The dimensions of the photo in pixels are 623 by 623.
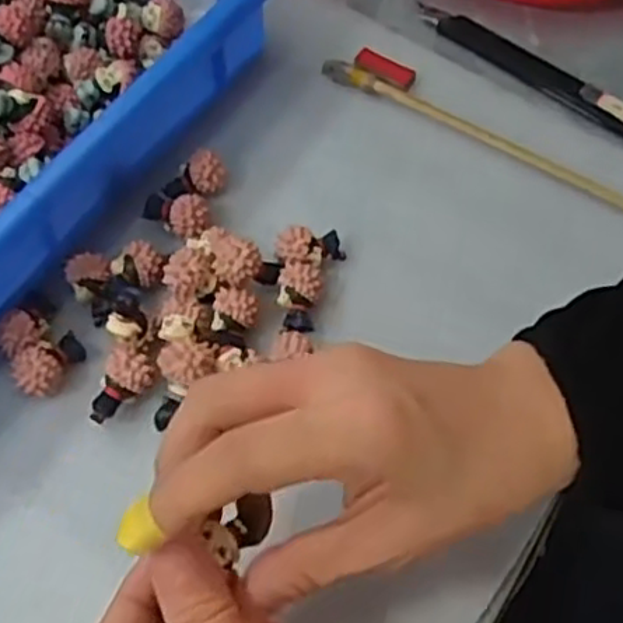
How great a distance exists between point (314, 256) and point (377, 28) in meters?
0.17

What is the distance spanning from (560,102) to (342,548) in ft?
0.91

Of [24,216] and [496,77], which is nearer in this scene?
[24,216]

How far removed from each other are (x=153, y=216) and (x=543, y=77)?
0.22 metres

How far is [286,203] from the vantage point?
1.319ft

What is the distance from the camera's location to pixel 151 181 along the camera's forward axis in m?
0.41

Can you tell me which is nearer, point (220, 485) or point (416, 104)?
point (220, 485)

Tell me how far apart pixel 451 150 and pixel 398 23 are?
0.10 meters

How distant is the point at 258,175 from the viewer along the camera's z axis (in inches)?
16.12

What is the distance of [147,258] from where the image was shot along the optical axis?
365mm

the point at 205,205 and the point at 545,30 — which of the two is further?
the point at 545,30

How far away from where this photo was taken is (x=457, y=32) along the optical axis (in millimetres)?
459

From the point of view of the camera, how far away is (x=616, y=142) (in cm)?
41.9

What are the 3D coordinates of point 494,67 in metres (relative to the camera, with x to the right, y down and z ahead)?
(0.099, -0.131, 0.446)

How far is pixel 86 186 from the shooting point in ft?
1.16

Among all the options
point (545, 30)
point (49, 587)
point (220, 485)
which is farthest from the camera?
point (545, 30)

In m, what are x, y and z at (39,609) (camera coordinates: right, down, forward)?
(-0.098, 0.108, 0.314)

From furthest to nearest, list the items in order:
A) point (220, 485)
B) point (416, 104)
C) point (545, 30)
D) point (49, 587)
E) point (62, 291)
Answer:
point (545, 30) → point (416, 104) → point (62, 291) → point (49, 587) → point (220, 485)

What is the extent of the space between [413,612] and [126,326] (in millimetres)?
156

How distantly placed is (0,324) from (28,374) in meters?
0.03

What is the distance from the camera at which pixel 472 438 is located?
9.79 inches

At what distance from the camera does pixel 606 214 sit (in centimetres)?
39.4

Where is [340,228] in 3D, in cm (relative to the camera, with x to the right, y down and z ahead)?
(1.4, -3.9, 39.6)
